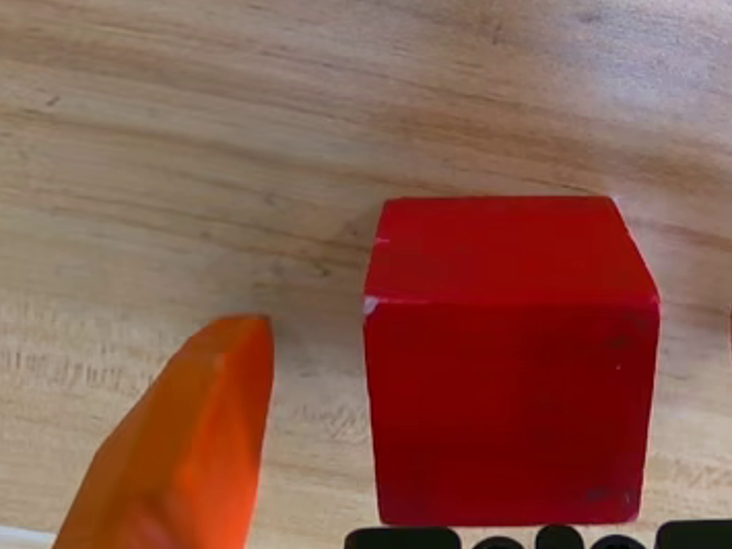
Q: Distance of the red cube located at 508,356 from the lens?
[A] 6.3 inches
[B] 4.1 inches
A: [B]
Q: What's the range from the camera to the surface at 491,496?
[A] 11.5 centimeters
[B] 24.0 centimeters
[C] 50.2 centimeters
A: [A]
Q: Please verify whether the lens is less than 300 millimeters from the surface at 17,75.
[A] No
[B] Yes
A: [B]
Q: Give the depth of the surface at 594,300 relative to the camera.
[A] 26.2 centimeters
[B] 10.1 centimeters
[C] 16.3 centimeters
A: [B]
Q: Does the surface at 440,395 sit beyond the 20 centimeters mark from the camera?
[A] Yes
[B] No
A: [B]
